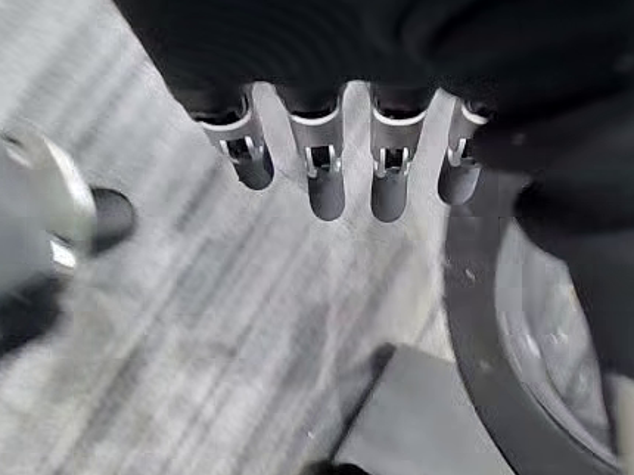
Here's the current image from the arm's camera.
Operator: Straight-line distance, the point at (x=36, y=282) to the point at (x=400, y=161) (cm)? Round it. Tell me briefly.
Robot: The distance from the point at (x=36, y=282) to the point at (x=400, y=161) is 17 cm.
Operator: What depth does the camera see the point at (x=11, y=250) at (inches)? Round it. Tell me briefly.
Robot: Seen from the camera, the point at (x=11, y=250) lies at a depth of 8 in.
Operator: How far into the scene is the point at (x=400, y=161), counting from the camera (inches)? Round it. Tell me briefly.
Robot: From the lens, the point at (x=400, y=161) is about 6 in away.
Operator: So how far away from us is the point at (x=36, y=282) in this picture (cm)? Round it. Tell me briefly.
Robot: The point at (x=36, y=282) appears at a camera distance of 22 cm.
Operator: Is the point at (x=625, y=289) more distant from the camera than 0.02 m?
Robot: Yes.
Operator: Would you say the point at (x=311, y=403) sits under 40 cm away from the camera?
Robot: No.
